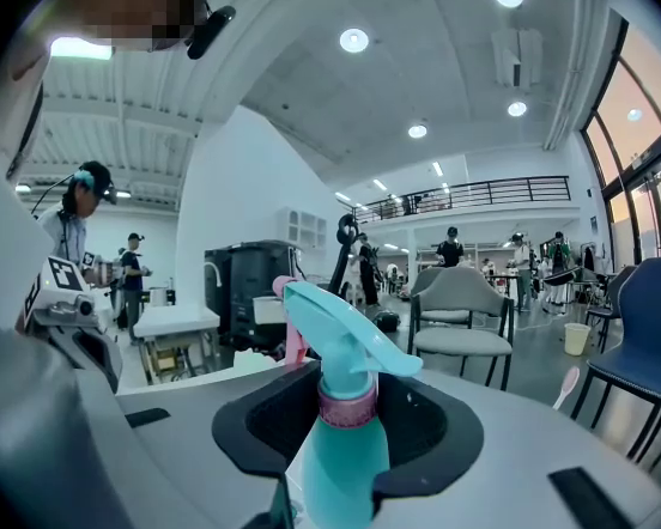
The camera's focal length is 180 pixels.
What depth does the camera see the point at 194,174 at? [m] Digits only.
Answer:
1.44
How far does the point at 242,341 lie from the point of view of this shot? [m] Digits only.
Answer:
1.53
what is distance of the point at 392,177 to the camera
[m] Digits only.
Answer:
6.61
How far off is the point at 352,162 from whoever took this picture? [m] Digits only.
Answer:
6.60
